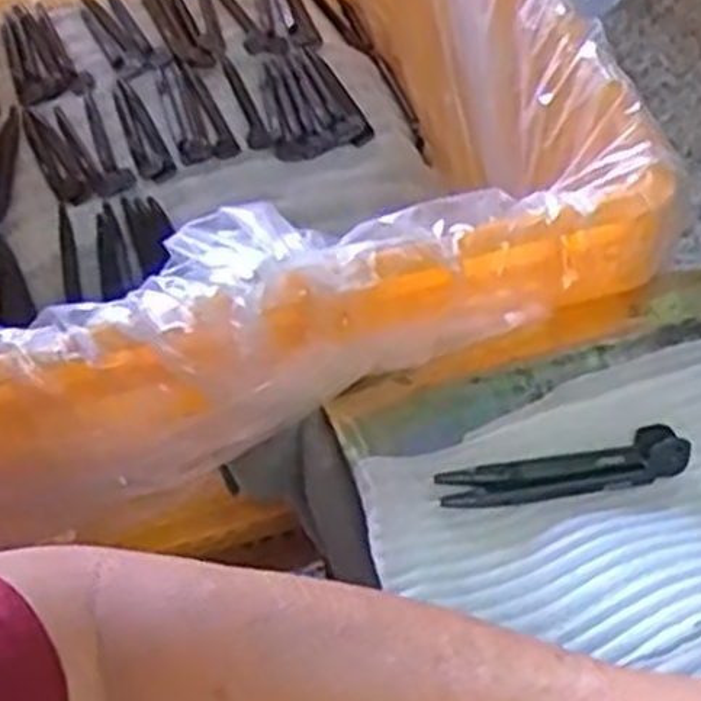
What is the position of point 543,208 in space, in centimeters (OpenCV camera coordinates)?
(8.0, -5.9, 45.7)

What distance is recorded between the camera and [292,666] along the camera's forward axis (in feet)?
0.885

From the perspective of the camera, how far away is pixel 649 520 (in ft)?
1.337

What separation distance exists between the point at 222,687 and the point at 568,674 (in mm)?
85

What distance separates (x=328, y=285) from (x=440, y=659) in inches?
7.66

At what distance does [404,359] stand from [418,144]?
314mm

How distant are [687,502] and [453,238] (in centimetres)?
13.8

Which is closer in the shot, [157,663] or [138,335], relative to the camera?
[157,663]

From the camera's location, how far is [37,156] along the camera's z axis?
708 millimetres

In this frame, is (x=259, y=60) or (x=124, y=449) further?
(x=259, y=60)

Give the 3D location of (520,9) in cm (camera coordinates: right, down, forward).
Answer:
(8.5, -16.9, 55.0)

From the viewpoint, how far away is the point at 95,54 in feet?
2.478

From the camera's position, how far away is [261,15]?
2.554ft

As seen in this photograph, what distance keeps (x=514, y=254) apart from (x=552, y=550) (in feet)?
0.420

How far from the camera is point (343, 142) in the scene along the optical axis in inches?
28.26

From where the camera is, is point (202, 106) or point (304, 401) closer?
point (304, 401)

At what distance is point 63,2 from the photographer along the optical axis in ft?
2.641

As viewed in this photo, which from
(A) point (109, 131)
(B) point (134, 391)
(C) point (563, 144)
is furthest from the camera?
(A) point (109, 131)

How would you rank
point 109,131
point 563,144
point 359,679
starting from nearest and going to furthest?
point 359,679 → point 563,144 → point 109,131

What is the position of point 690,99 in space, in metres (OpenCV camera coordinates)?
(0.403, -0.297, 1.304)

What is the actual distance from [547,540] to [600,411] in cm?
5.9

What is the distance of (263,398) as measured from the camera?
0.442 metres

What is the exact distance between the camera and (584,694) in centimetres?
26.7
